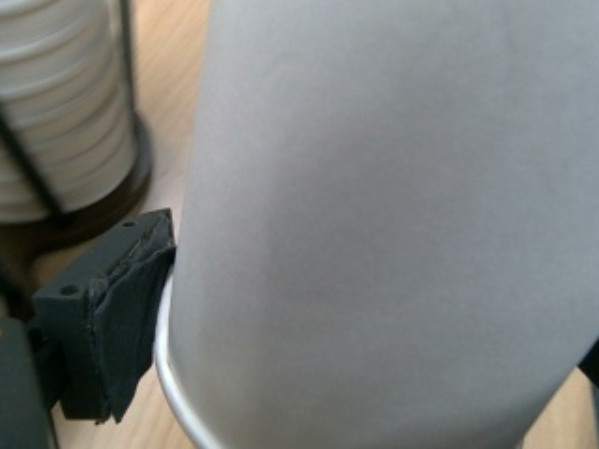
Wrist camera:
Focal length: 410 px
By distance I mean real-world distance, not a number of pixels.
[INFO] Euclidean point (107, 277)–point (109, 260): 0.5 cm
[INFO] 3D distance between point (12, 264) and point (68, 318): 13.7 cm
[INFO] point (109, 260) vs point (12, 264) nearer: point (109, 260)
